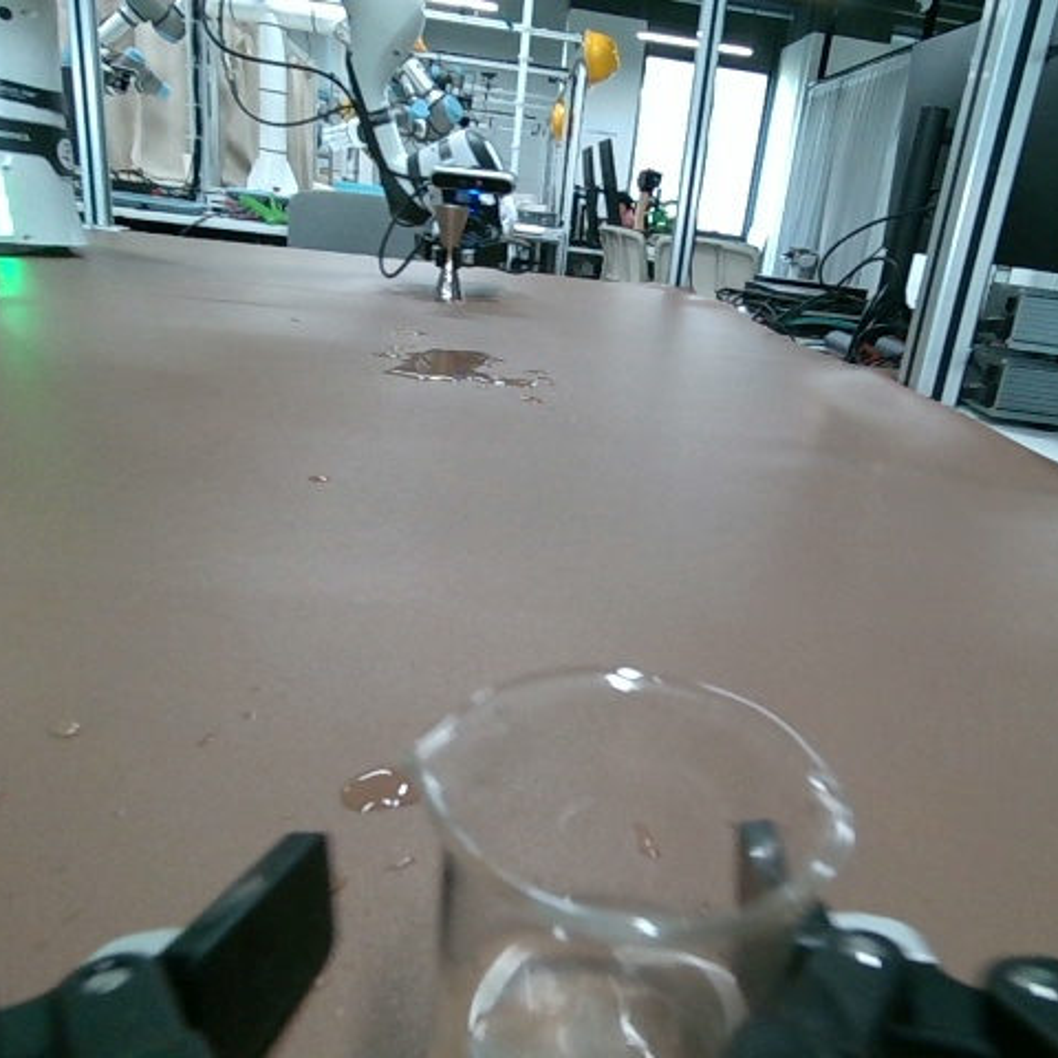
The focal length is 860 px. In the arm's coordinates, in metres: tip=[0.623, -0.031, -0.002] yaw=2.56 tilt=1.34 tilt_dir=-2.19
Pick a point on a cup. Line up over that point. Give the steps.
Cup: at (622, 851)
Where the gripper would land: (536, 872)
Offset right in the image ≈ 0.017 m
Offset up in the image ≈ 0.007 m
Image right, in the arm's axes = (cos(yaw), sin(yaw)) = (cos(2.56), sin(2.56)) = (-0.836, 0.549)
Image up, in the arm's axes = (-sin(yaw), cos(yaw)) = (-0.549, -0.836)
Move = offset right × image right + offset up × image up = 0.017 × (-0.836, 0.549) + 0.007 × (-0.549, -0.836) = (-0.018, 0.003) m
Goal = tip + move = (0.623, -0.031) + (-0.018, 0.003) = (0.605, -0.028) m
Length of the move = √((-0.018)² + 0.003²) = 0.018 m
Lined up before moving (within 0.02 m)? 0.018 < 0.02, so yes
